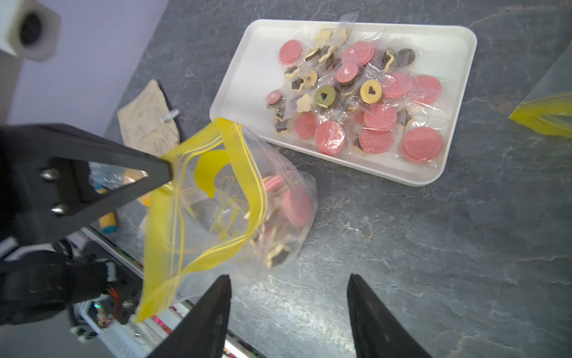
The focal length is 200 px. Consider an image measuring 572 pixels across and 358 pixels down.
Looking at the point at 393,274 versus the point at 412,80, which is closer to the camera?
the point at 393,274

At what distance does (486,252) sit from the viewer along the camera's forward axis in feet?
0.766

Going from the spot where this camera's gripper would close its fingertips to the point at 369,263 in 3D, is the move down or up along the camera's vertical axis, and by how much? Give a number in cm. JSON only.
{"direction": "down", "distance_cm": 6.1}

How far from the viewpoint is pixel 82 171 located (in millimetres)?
135

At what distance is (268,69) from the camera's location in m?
0.396

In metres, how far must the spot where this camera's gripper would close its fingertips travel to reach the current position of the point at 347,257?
0.208

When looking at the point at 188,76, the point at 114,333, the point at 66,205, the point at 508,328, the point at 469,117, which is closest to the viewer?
the point at 66,205

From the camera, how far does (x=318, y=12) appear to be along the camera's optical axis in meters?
0.401

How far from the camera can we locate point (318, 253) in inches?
11.45

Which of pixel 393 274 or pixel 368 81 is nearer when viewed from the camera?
pixel 393 274

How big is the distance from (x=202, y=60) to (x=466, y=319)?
626 millimetres

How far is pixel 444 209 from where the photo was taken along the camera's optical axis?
0.256 m

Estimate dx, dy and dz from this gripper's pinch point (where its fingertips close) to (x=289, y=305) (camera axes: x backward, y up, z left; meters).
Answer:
(-0.190, -0.125, -0.003)

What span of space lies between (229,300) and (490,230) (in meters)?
0.303

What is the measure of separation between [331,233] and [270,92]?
0.831 ft

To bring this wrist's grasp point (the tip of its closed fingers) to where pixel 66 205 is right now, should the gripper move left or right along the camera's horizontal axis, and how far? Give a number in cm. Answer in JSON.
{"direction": "left", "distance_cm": 13.9}

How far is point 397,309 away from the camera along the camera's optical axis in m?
0.246

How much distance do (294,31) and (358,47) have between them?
0.510 feet

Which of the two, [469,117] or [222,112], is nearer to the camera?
[469,117]

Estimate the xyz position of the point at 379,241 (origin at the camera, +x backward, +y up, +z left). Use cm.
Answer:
(-27.0, -8.4, -12.5)

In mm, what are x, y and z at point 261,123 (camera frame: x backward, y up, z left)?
(-372, 88, 48)

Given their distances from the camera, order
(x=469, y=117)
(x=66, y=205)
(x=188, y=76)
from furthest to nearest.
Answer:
1. (x=188, y=76)
2. (x=469, y=117)
3. (x=66, y=205)

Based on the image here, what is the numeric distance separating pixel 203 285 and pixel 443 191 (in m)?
0.347

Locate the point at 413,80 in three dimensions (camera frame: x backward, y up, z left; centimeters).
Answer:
(-27.8, 12.0, -17.5)

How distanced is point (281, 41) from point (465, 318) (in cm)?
48.8

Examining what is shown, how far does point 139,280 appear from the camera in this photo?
0.374m

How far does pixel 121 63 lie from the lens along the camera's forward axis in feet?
1.786
